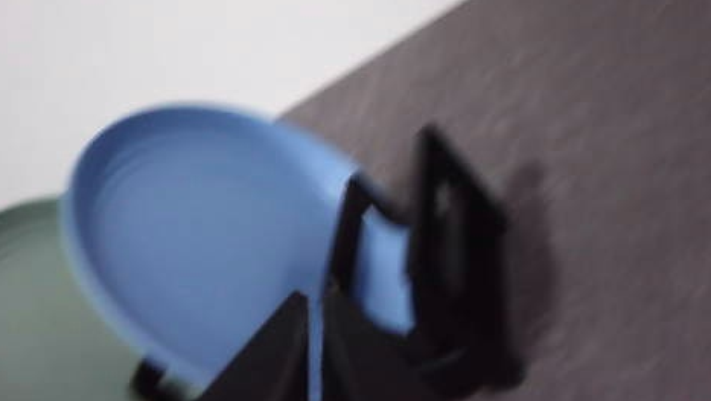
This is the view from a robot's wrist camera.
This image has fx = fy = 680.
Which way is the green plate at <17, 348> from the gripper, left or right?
Left.
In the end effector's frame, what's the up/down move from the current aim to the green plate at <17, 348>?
Down: 19.7 cm.
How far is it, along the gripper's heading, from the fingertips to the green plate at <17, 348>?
24.9 cm.
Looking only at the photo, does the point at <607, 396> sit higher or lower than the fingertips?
Lower.
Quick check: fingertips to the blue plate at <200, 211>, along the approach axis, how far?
24.2 cm.
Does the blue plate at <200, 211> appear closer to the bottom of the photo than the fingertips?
No.
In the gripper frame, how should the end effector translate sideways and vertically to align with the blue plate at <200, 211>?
Left: 6.3 cm / down: 10.0 cm.
